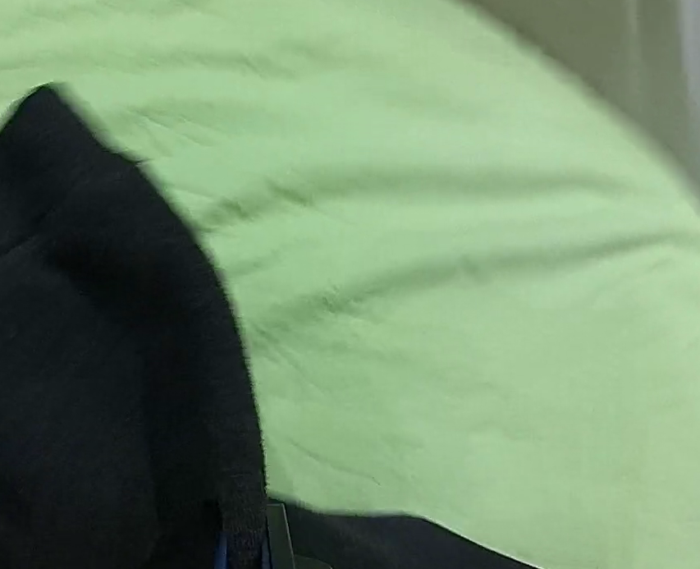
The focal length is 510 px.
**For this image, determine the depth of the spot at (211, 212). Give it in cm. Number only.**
20.9

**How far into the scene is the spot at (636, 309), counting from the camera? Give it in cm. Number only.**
33.1

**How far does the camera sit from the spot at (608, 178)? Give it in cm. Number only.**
36.8

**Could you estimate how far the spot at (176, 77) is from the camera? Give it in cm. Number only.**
24.6

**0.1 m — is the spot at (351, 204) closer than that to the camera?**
Nope

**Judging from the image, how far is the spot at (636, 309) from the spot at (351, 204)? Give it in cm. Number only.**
23.4

